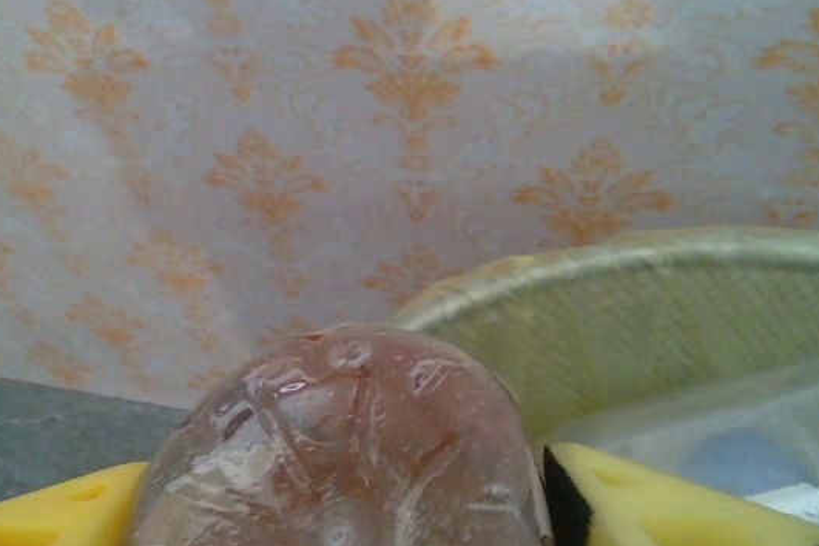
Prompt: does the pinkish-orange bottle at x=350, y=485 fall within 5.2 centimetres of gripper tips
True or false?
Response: True

